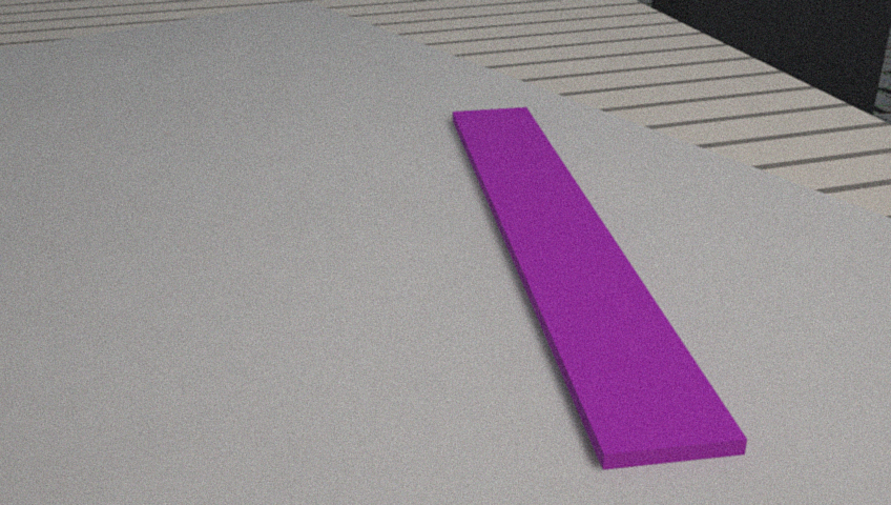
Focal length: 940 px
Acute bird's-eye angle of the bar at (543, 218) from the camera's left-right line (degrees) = 82
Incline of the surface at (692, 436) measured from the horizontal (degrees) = 0
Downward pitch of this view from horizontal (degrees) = 28
